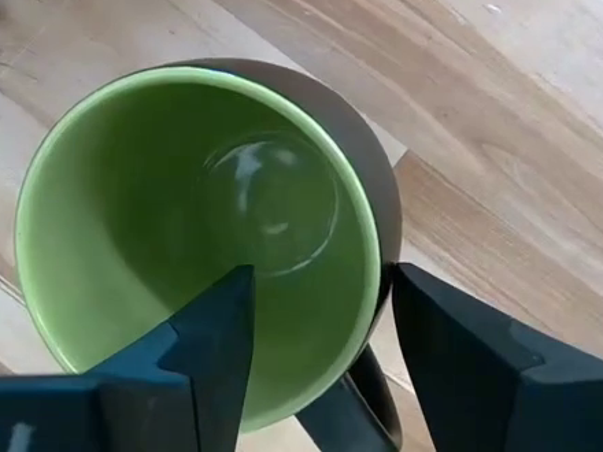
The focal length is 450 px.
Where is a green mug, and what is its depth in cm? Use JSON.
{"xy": [182, 219], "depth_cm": 14.6}
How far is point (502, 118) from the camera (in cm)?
18.1
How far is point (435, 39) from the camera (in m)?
0.180
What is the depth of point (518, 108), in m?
0.180
